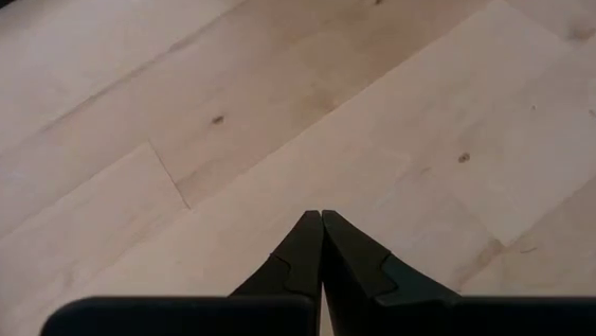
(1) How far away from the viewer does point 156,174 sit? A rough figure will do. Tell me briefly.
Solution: About 17 cm from the camera.
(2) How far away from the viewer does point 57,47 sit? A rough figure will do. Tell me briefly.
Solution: About 21 cm from the camera.
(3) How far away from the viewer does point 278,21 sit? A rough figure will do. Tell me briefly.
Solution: About 20 cm from the camera.
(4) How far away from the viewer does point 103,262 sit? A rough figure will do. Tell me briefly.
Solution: About 15 cm from the camera.
